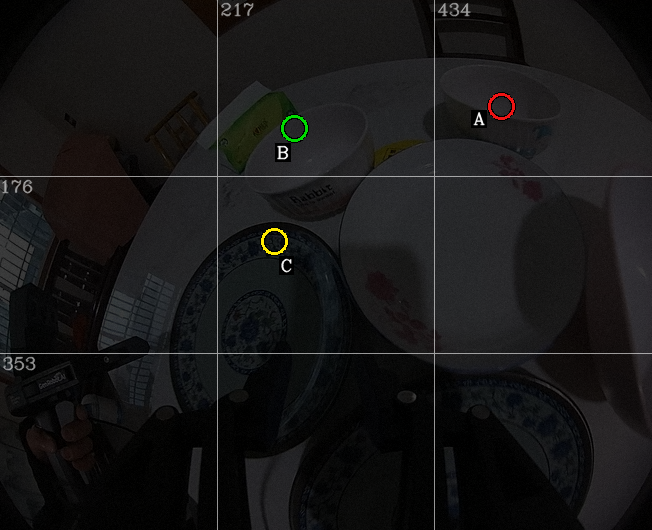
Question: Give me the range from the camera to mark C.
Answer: The camera is 215 mm from mark C.

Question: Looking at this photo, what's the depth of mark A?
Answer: About 160 mm from the camera.

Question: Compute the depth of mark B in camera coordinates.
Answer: About 214 mm from the camera.

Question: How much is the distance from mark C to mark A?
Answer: roughly 278 mm

